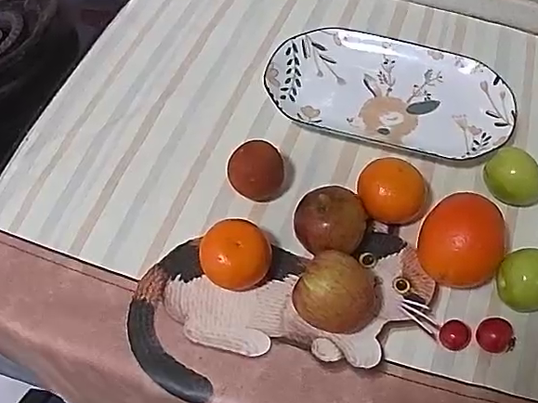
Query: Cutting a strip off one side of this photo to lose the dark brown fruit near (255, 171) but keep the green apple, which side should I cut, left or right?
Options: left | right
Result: left
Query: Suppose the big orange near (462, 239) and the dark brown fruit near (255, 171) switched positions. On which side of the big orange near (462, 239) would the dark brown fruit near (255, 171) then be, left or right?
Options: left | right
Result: right
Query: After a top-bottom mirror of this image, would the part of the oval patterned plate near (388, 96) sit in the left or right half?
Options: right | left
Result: right
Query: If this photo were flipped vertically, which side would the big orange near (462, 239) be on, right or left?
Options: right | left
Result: right
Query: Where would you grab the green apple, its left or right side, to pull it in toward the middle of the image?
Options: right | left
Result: left
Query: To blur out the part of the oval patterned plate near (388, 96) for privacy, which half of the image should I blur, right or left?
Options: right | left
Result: right
